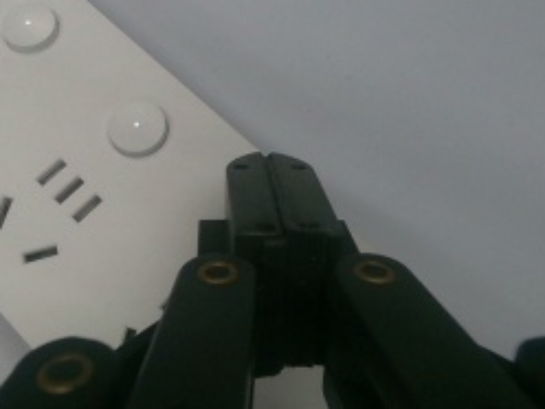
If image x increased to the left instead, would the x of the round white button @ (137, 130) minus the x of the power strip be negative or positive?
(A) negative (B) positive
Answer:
(A)
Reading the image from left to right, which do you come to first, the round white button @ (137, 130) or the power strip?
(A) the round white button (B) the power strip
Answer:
(B)
